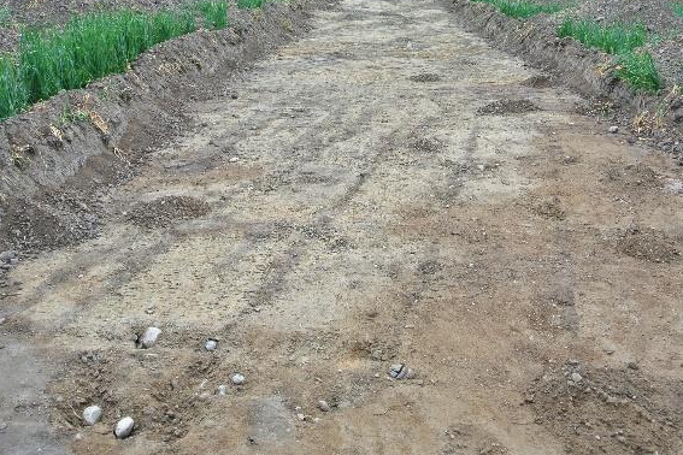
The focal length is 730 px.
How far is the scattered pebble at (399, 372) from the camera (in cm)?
414.1
